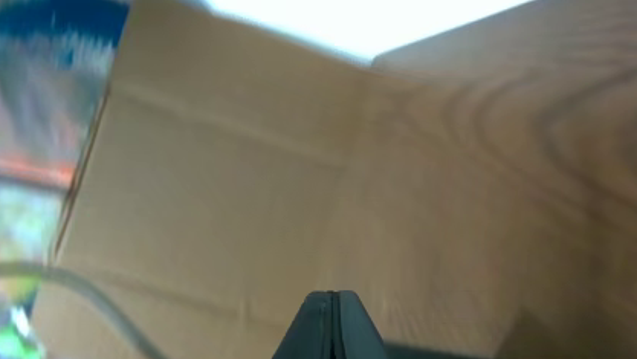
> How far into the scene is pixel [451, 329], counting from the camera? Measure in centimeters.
The depth is 42.8 centimeters.
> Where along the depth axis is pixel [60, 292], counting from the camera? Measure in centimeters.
The camera is 108.9 centimeters from pixel [60, 292].
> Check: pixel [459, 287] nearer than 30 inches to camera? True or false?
True.
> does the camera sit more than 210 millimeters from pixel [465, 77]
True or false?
True.
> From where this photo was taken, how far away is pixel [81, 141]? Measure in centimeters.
104.4 centimeters.
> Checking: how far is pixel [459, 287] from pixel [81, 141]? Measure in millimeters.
Looks like 888 millimeters.
